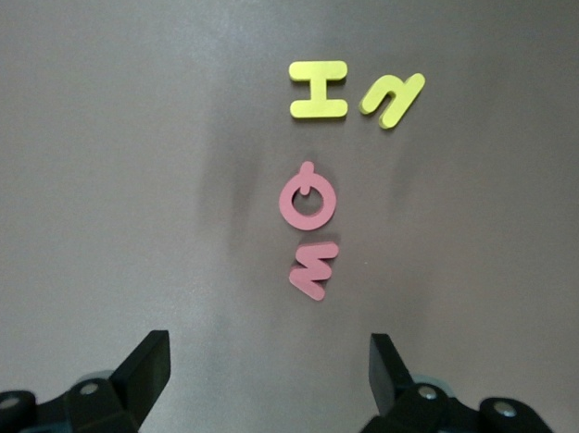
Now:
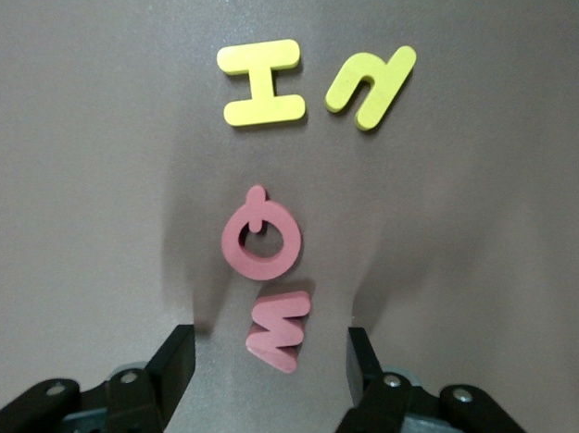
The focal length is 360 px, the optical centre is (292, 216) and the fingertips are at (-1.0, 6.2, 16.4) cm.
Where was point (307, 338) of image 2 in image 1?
[332, 275]
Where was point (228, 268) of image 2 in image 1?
[281, 219]
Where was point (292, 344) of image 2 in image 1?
[322, 278]
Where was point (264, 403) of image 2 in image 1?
[297, 324]
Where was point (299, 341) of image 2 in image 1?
[328, 277]
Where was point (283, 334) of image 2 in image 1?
[316, 270]
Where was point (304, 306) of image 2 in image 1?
[334, 251]
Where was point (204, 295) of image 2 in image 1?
[260, 239]
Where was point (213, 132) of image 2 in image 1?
[279, 121]
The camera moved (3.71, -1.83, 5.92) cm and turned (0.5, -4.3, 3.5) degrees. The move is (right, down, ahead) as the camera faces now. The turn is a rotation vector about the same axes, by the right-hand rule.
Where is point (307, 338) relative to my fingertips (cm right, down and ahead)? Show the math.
In image 1: (332, 275)
Lens distortion: small
With the camera's turn undone = (332, 275) rotated by (-0.5, 4.3, -3.5) degrees = (363, 276)
Shift in y = 276 − 338 = -62 px
Pixels from centre = 276 − 216 = 60 px
Depth = (focal length × move down − pixels from centre × move ahead) / shift = (360 × (-1.83) − 60 × 5.92) / (-62) = (-658.8 − 355.2) / (-62) = -1014 / (-62) = 16.4 cm
Right of the camera = (x − centre x) × depth / focal length = (307 − 292) × 16.4 / 360 = 0.7 cm
Down from the camera = (y − centre y) × depth / focal length = (338 − 216) × 16.4 / 360 = 5.6 cm
From the fingertips = (right, down, depth) − fingertips = (0.7, 5.6, 16.4) − (-1.0, 6.2, 16.4) = (1.7, -0.6, 0.0) cm
Between the fingers? yes
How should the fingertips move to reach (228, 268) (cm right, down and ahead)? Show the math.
In image 1: (281, 219)
Lens distortion: small
With the camera's turn undone = (281, 219) rotated by (-0.5, 4.3, -3.5) degrees = (308, 222)
Shift in x = 308 − 228 = 80 px
Pixels from centre = 308 − 292 = 16 px
Depth = (focal length × move right − pixels from centre × move ahead) / shift = (360 × 3.71 − 16 × 5.92) / 80 = (1335.6 − 94.72) / 80 = 1240.88 / 80 = 15.5 cm
Right of the camera = (x − centre x) × depth / focal length = (228 − 292) × 15.5 / 360 = -2.8 cm
Down from the camera = (y − centre y) × depth / focal length = (268 − 216) × 15.5 / 360 = 2.2 cm
From the fingertips = (right, down, depth) − fingertips = (-2.8, 2.2, 15.5) − (-1.0, 6.2, 16.4) = (-1.8, -4.0, -0.9) cm
Between the fingers? no
